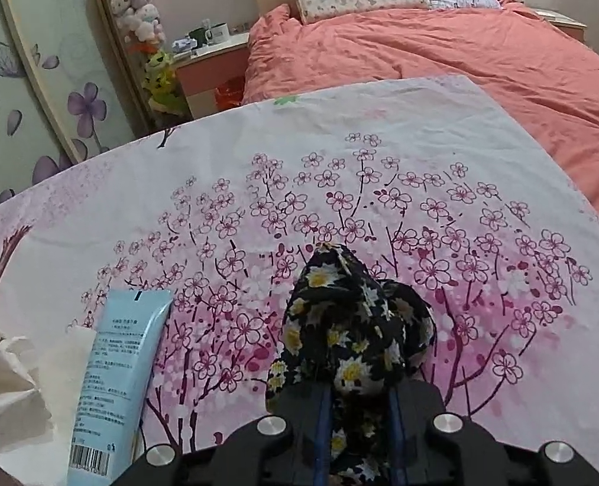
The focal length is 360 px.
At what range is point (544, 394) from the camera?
0.095 meters

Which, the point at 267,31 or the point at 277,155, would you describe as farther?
the point at 267,31

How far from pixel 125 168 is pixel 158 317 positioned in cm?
17.4

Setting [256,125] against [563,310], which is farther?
[256,125]

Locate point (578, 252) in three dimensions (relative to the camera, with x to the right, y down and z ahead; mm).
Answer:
(125, 2, 130)

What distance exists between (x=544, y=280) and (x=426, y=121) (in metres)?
0.143

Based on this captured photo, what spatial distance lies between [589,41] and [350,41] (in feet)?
6.673

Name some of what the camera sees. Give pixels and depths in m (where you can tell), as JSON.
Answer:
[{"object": "tissue", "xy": [0, 400]}, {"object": "light blue tube", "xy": [116, 384], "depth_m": 0.126}, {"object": "coral duvet", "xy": [509, 77], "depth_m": 0.818}, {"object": "black floral scrunchie", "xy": [355, 330], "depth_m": 0.093}]

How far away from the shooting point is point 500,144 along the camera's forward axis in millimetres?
196

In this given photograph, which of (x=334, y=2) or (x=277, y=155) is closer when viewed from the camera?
(x=277, y=155)

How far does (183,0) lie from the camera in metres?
1.577

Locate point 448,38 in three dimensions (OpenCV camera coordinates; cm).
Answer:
(50.5, -76.2, 110.1)

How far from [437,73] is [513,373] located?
3.166ft

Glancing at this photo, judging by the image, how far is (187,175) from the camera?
0.241m

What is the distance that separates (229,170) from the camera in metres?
0.230

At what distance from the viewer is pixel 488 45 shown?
1.023m

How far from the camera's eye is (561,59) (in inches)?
35.02

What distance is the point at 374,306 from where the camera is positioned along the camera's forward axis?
0.095 metres
